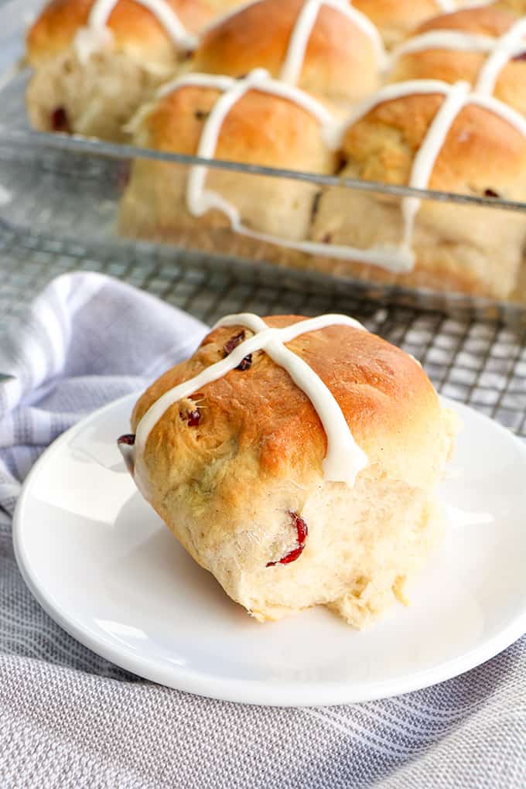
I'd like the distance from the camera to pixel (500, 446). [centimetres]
43.6 centimetres.
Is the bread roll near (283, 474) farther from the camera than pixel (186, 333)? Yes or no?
No.
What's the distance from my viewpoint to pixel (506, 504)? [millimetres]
418 millimetres.
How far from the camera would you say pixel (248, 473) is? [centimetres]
37.3 centimetres.
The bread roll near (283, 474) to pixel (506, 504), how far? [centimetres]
7.7 centimetres.
